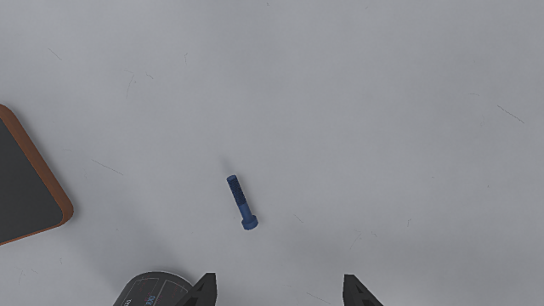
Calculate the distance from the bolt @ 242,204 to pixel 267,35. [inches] Roughly 3.6 inches
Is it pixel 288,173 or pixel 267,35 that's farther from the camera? Pixel 288,173
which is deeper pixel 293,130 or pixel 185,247 Pixel 185,247
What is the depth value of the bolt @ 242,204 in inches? Roughly 6.6 inches
